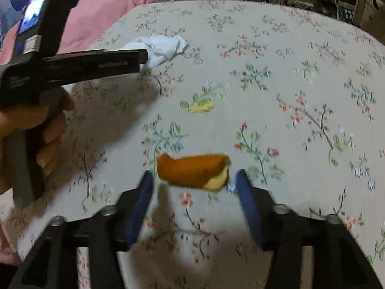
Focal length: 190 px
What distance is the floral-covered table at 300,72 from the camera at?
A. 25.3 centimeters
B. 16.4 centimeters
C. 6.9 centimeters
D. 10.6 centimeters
B
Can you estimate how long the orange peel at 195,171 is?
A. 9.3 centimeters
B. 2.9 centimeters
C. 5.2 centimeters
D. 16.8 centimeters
C
